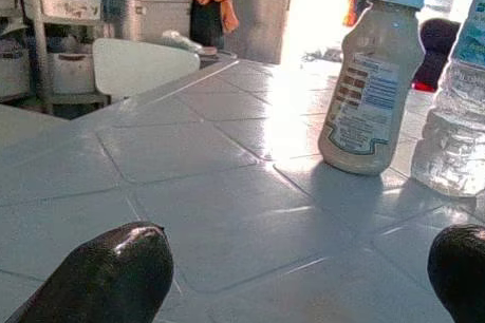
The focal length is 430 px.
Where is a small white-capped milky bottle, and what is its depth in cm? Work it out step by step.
Location: (373, 75)
Edges: (343, 59), (412, 81)
Size in the image = √((412 - 343)² + (81 - 59)²) = 72 px
True size ≈ 5.1 cm
Depth = focal length · true size / size in the image = 430 · 5.1 / 72 = 30.5 cm
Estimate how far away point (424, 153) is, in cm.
32.6
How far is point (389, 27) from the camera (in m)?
0.28
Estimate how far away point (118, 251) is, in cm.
7.8
